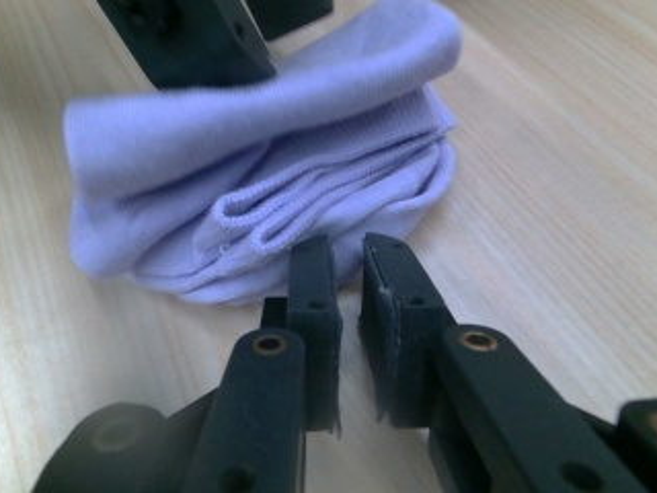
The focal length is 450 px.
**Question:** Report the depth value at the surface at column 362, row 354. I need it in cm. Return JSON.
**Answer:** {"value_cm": 10.4}

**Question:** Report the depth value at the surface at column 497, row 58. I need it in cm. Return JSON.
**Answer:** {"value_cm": 14.3}

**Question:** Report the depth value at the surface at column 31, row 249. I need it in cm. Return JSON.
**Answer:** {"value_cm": 12.7}

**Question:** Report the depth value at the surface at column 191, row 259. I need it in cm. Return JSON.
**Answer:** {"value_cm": 10.9}

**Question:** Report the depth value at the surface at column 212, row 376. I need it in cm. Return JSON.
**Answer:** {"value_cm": 10.8}

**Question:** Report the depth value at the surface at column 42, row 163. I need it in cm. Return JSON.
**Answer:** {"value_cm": 14.1}

